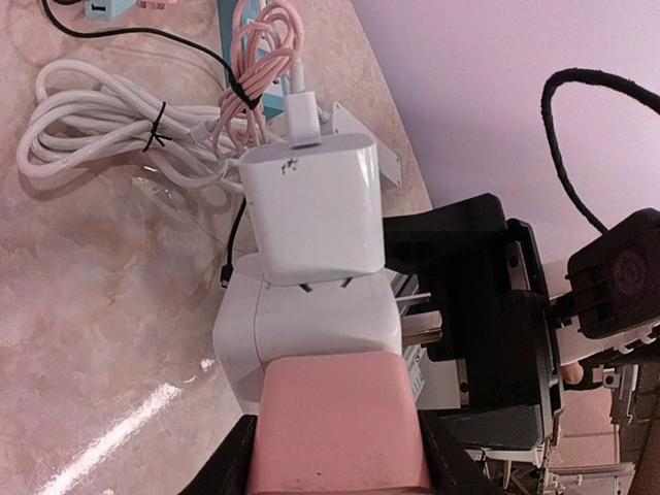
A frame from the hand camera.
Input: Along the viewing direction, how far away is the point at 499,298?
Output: ~15.5cm
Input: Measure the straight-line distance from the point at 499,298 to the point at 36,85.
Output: ~29.6cm
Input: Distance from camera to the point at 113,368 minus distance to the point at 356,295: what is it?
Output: ~8.1cm
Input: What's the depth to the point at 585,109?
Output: ~51.2cm
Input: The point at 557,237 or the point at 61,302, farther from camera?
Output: The point at 557,237
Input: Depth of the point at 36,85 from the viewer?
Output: ~16.4cm
